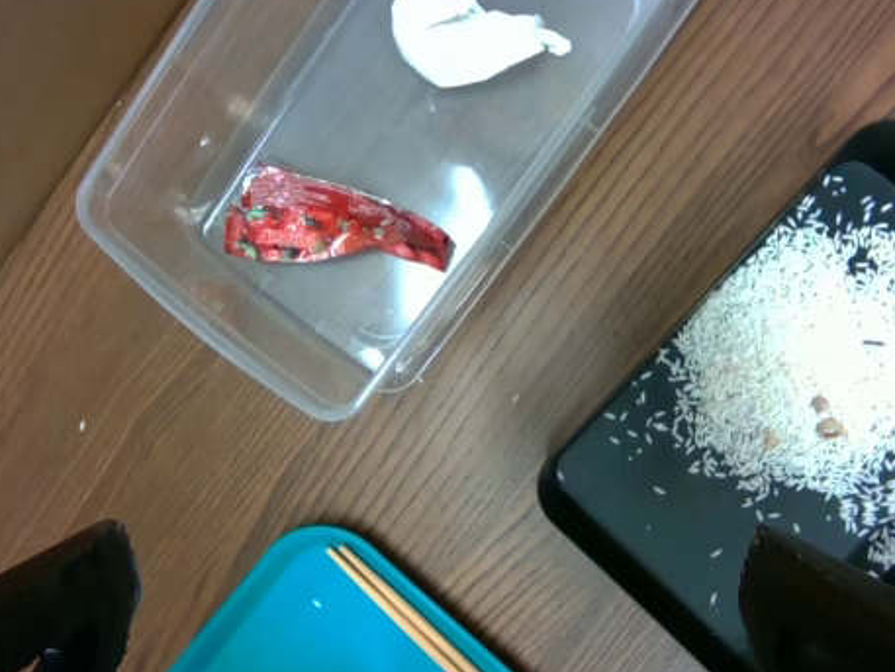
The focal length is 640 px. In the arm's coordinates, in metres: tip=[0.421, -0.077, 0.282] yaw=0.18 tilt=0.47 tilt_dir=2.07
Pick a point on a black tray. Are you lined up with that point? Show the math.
Black tray: pixel (604, 504)
Where the gripper would land: (515, 391)
Gap right in the picture ≈ 0.051 m
Gap up in the picture ≈ -0.064 m
Picture right, in the arm's axes = (cos(yaw), sin(yaw)) = (cos(0.18), sin(0.18)) = (0.984, 0.179)
Picture up, in the arm's axes = (-sin(yaw), cos(yaw)) = (-0.179, 0.984)
Move = gap right × picture right + gap up × picture up = 0.051 × (0.984, 0.179) + (-0.064) × (-0.179, 0.984) = (0.062, -0.054) m
Goal = tip + move = (0.421, -0.077) + (0.062, -0.054) = (0.483, -0.131) m
Length of the move = √(0.062² + (-0.054)²) = 0.082 m
Lined up (within 0.02 m)? 0.082 ≥ 0.02, so no
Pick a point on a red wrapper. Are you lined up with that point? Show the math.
Red wrapper: pixel (304, 220)
Where the gripper would land: (515, 391)
Gap right in the picture ≈ -0.123 m
Gap up in the picture ≈ 0.102 m
Picture right, in the arm's axes = (cos(yaw), sin(yaw)) = (cos(0.18), sin(0.18)) = (0.984, 0.179)
Picture up, in the arm's axes = (-sin(yaw), cos(yaw)) = (-0.179, 0.984)
Move = gap right × picture right + gap up × picture up = -0.123 × (0.984, 0.179) + 0.102 × (-0.179, 0.984) = (-0.139, 0.078) m
Goal = tip + move = (0.421, -0.077) + (-0.139, 0.078) = (0.282, 0.001) m
Length of the move = √((-0.139)² + 0.078²) = 0.159 m
Lined up (within 0.02 m)? 0.159 ≥ 0.02, so no
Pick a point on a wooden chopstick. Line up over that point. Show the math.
Wooden chopstick: pixel (433, 643)
Where the gripper would land: (515, 391)
Gap right in the picture ≈ -0.048 m
Gap up in the picture ≈ -0.152 m
Picture right, in the arm's axes = (cos(yaw), sin(yaw)) = (cos(0.18), sin(0.18)) = (0.984, 0.179)
Picture up, in the arm's axes = (-sin(yaw), cos(yaw)) = (-0.179, 0.984)
Move = gap right × picture right + gap up × picture up = -0.048 × (0.984, 0.179) + (-0.152) × (-0.179, 0.984) = (-0.020, -0.158) m
Goal = tip + move = (0.421, -0.077) + (-0.020, -0.158) = (0.401, -0.235) m
Length of the move = √((-0.020)² + (-0.158)²) = 0.159 m
Lined up before moving (within 0.02 m)? 0.159 ≥ 0.02, so no
